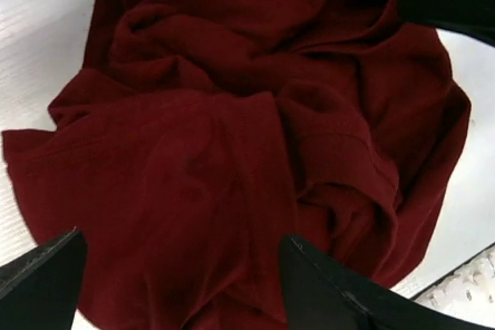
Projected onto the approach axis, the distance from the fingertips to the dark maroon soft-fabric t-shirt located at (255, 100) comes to 0.067 m.
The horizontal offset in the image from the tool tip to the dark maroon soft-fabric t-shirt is 0.031 m right.
